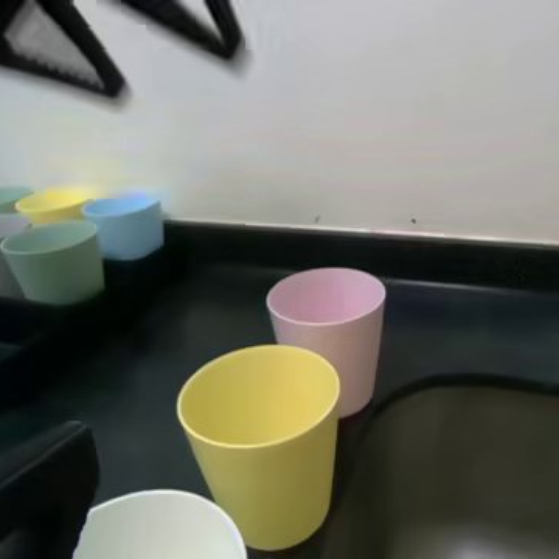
**Question:** When swapping the pink cup near column 331, row 333 and the white cup near column 160, row 530, which object travels toward the left of the frame: the pink cup near column 331, row 333 or the white cup near column 160, row 530?
**Answer:** the pink cup

**Question:** To separate the pink cup near column 331, row 333 from the white cup near column 160, row 530 by inserting the gripper between them, on which side of the pink cup near column 331, row 333 does it enter in the image, left or right?
**Answer:** left

**Question:** Viewing this photo on a small screen that starts at the top and scrolls down, which of the white cup near column 160, row 530 or the pink cup near column 331, row 333 comes into view last?
**Answer:** the white cup

